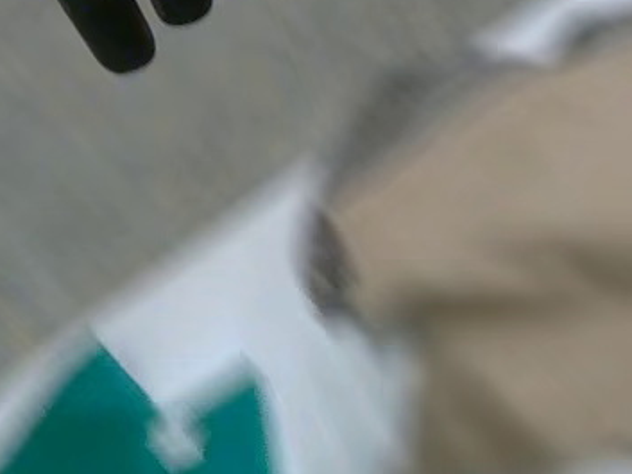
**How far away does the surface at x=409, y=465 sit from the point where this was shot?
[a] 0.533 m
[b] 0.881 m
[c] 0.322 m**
[c]

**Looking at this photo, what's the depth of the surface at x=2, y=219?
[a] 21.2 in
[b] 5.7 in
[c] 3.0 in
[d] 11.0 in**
[a]

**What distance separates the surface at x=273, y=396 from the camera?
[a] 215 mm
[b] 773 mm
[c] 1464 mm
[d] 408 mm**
[d]

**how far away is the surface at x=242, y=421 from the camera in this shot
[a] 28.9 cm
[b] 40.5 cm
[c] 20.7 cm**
[b]

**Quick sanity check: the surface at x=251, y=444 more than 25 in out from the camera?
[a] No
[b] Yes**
[a]

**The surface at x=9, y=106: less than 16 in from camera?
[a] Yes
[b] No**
[b]

